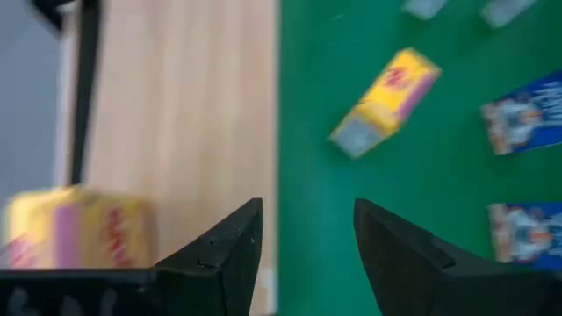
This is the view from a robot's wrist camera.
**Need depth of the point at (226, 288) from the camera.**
about 6.2 centimeters

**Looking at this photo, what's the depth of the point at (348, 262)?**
about 34.5 centimeters

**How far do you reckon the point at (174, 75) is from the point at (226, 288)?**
about 30.6 centimeters

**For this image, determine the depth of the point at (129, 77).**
about 31.3 centimeters

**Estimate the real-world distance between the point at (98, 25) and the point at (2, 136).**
about 19.7 centimeters

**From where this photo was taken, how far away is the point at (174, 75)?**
about 31.9 centimeters

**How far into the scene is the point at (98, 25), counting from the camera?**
about 34.6 centimeters

